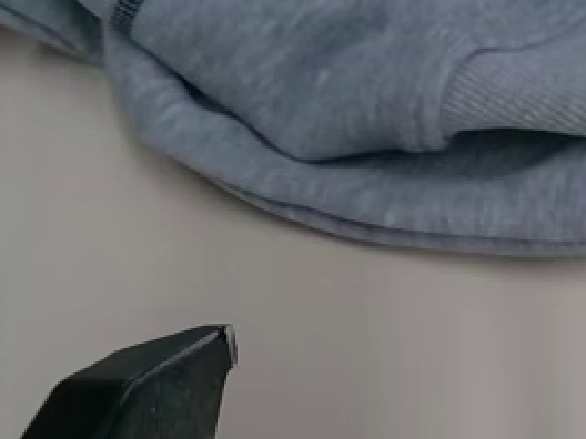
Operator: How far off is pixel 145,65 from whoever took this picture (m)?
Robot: 0.228 metres
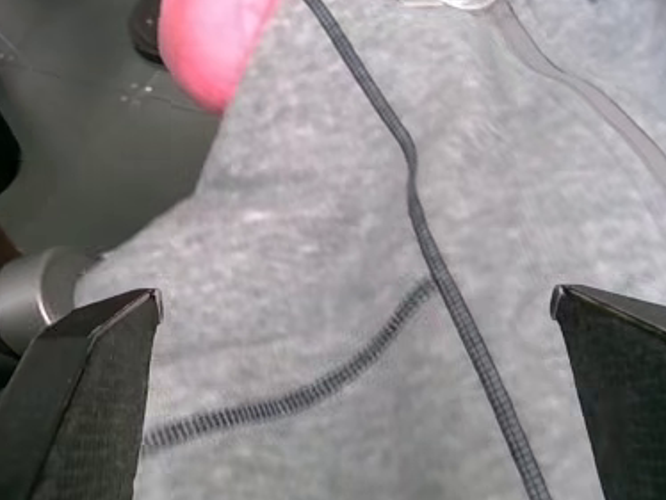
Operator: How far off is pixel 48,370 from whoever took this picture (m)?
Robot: 0.072 metres
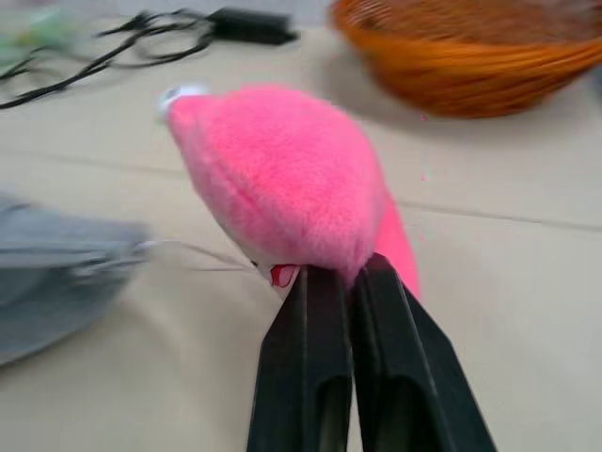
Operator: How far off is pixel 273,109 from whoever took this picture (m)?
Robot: 0.091 metres
